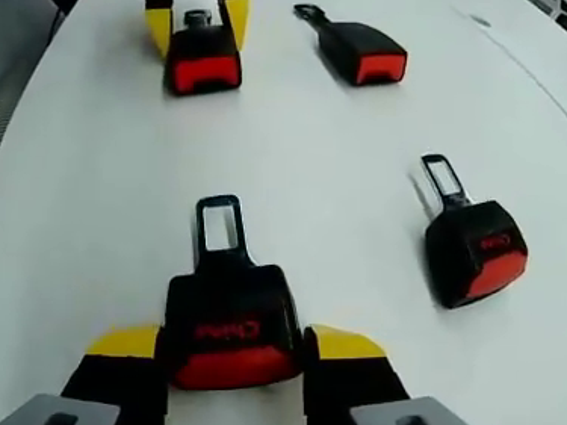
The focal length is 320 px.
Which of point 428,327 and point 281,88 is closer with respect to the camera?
point 428,327

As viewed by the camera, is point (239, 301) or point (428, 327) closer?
point (239, 301)

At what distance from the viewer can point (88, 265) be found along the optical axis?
136 millimetres

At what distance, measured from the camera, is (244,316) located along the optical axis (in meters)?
0.111

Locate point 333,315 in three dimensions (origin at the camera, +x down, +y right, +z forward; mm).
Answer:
(46, 23, 137)

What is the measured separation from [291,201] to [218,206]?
0.124 ft

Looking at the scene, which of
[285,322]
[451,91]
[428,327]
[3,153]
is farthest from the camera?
[451,91]

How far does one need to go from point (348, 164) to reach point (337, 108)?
2.01 inches

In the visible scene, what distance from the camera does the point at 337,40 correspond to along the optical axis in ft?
0.729

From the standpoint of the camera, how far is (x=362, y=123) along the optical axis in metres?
0.206

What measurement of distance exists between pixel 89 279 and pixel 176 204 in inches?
2.34

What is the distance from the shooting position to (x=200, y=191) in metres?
0.166

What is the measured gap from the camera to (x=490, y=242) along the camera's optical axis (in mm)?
130

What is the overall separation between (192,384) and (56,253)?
0.335 ft

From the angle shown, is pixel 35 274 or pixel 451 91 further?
pixel 451 91

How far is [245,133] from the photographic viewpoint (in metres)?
0.192

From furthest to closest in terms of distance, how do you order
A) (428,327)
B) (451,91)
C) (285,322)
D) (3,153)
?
(451,91), (3,153), (428,327), (285,322)

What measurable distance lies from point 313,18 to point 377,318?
28.0 cm

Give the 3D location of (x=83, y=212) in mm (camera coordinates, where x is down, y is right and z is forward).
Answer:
(2, -108, 151)

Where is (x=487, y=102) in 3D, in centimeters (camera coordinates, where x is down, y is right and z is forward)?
(-9.6, 19.9, 24.4)

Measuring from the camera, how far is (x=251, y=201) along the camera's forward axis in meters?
0.165

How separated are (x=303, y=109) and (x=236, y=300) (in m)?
0.141

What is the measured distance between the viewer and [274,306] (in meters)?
0.115
